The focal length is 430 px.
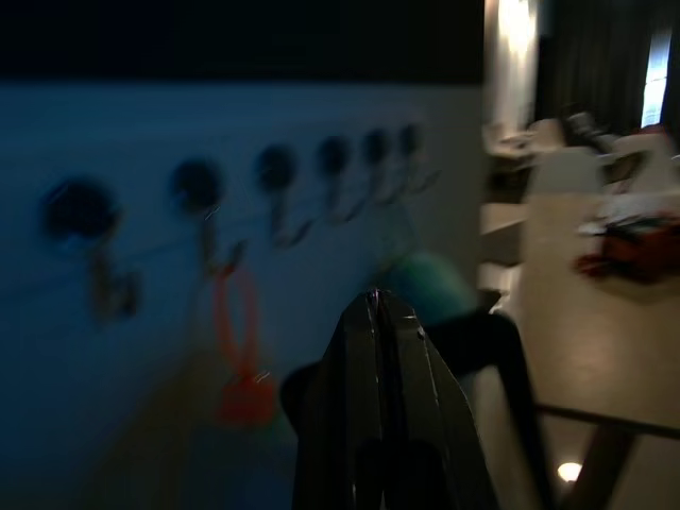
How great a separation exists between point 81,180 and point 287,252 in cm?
9.7

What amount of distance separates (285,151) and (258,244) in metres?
0.044

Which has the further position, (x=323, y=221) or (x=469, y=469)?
(x=323, y=221)

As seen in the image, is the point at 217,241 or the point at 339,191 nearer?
the point at 217,241

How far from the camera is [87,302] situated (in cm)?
12.9

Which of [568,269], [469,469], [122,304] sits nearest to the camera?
[469,469]

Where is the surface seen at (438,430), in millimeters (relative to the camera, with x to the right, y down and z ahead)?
(16, 28, 69)

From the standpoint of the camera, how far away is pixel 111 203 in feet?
0.429

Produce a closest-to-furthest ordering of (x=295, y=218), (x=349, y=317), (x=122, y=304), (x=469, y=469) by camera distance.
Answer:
(x=469, y=469) < (x=349, y=317) < (x=122, y=304) < (x=295, y=218)

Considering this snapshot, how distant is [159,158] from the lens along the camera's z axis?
14.4 cm

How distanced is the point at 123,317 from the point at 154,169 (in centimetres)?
5.0

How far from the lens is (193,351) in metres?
0.166

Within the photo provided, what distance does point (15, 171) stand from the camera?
0.364 feet

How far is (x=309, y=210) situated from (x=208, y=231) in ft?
0.204

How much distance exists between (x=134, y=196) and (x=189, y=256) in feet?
0.101

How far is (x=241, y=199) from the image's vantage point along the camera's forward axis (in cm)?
17.4

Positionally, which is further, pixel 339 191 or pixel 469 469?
pixel 339 191

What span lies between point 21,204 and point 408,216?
23.1cm

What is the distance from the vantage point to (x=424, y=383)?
7.7 centimetres

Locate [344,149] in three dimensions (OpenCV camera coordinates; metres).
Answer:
(0.003, -0.058, 0.229)

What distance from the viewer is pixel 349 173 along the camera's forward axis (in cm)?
23.6

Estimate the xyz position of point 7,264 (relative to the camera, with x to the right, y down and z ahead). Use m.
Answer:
(-0.088, 0.002, 0.111)

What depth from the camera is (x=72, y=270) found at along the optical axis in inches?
4.89
